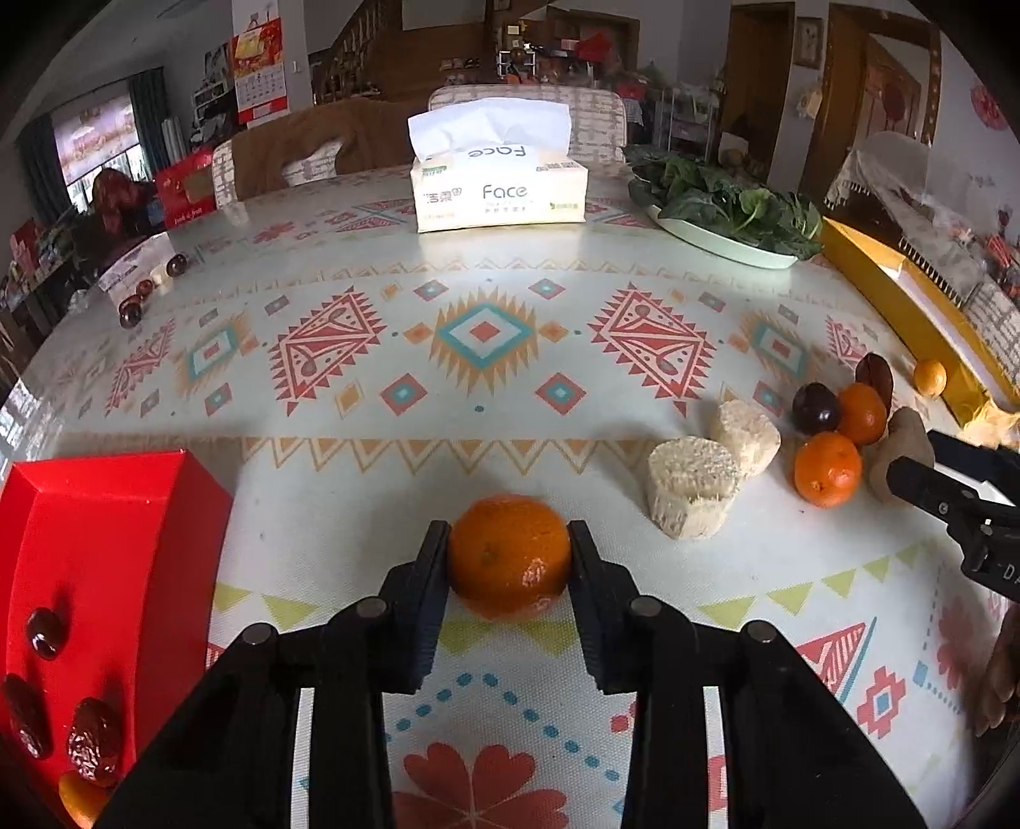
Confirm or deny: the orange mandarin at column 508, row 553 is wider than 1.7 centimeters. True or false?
True

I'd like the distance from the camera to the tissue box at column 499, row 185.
25.9 centimeters

